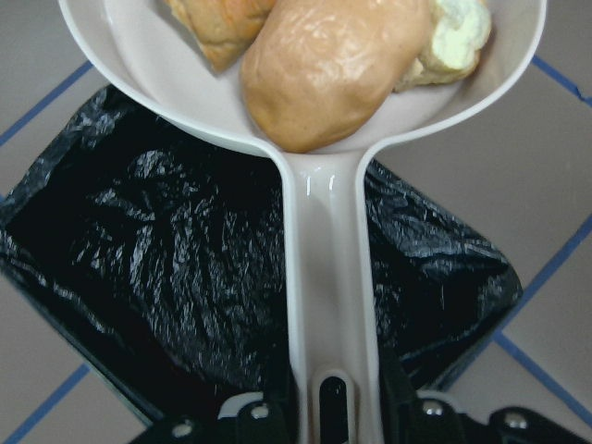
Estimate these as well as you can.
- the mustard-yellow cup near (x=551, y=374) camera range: not found
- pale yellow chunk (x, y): (x=458, y=28)
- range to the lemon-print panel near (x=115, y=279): not in the image
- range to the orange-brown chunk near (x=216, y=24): 22 centimetres
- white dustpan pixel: (x=326, y=260)
